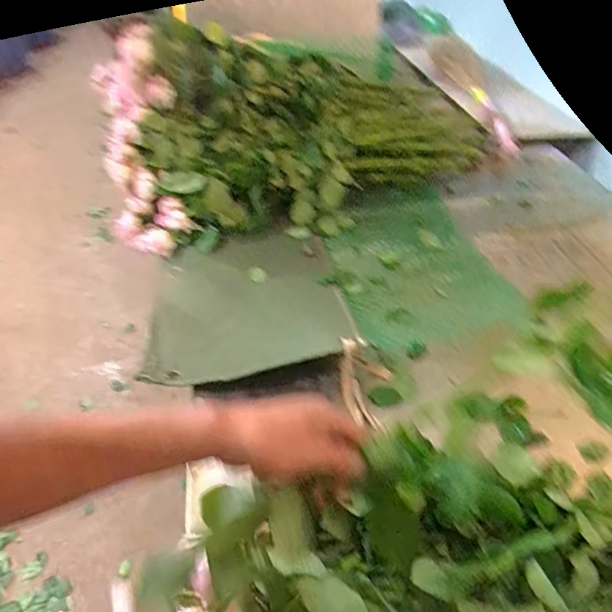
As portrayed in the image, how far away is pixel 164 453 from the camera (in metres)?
0.371

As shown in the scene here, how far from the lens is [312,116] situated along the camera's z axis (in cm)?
104.3

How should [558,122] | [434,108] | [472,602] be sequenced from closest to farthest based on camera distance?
[472,602]
[434,108]
[558,122]

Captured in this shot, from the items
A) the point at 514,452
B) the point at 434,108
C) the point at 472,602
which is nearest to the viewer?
the point at 472,602

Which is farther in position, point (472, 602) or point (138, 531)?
point (138, 531)

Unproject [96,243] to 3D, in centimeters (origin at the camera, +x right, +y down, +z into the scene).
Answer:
(-96.6, -28.9, 214.7)

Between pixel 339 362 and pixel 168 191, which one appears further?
pixel 168 191

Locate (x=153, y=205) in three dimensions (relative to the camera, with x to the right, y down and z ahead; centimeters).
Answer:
(-31.0, -20.5, 94.4)

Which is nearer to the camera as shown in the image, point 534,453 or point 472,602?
point 472,602

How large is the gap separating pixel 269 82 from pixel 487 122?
589 mm

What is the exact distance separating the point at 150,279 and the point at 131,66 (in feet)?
3.150

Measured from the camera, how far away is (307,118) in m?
1.041

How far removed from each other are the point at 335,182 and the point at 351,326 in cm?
39.4

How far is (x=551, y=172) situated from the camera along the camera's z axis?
112.5cm

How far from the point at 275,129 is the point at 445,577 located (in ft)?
2.997

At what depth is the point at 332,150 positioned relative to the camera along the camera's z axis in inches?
39.81

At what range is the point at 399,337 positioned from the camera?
28.87 inches

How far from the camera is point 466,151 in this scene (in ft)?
3.501

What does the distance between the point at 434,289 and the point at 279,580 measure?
1.757 feet

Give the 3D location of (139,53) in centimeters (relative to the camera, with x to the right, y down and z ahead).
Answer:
(-34.2, -52.0, 95.8)

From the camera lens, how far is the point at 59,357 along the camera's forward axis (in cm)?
183.4

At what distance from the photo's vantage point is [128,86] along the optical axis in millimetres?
1184

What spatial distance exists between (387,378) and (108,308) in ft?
4.920
